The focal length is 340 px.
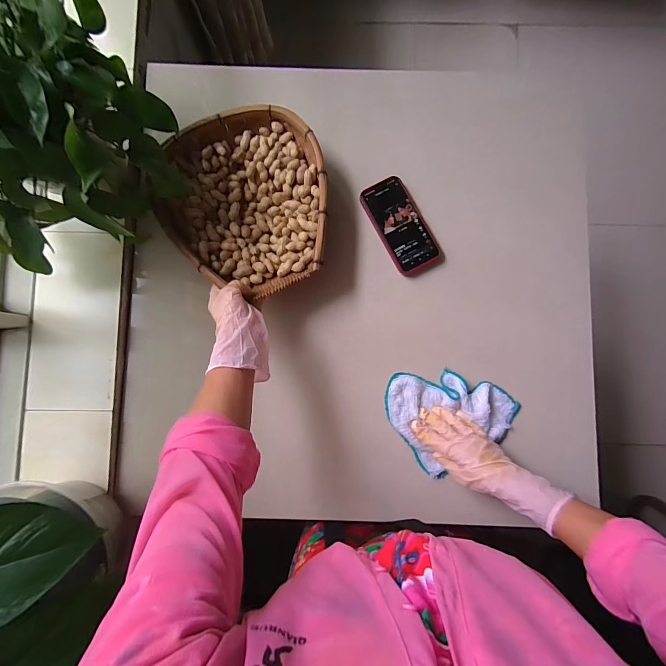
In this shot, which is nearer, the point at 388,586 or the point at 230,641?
the point at 230,641

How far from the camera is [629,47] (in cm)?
138.5

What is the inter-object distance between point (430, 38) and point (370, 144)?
109.8 centimetres

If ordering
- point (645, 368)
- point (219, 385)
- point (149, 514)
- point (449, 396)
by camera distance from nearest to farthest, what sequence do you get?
1. point (149, 514)
2. point (219, 385)
3. point (449, 396)
4. point (645, 368)

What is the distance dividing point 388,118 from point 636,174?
65.12 inches

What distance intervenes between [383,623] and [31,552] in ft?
0.950

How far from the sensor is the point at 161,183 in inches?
17.74

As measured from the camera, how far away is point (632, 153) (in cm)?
160.2

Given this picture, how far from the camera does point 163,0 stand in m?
0.721

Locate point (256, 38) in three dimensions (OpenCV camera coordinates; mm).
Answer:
(-222, -850, 972)

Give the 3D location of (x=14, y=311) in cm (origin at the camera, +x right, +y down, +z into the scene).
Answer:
(-53.6, -3.7, 56.7)

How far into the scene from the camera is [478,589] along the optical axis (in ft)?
0.816

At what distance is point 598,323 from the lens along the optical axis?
1.497 m

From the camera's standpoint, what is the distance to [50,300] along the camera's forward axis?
585mm

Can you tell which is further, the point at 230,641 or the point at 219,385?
the point at 219,385

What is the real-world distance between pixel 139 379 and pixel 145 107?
0.441m

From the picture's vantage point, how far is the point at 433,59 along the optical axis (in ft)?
4.228

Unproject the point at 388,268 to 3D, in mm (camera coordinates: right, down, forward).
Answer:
(96, -112, 586)

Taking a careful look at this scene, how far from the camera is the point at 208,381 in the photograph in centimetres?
39.0

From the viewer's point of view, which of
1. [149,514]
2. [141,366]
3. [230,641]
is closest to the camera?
[230,641]

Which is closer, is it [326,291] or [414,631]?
[414,631]

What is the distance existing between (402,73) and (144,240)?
1.909 feet

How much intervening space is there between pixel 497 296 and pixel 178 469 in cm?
56.0
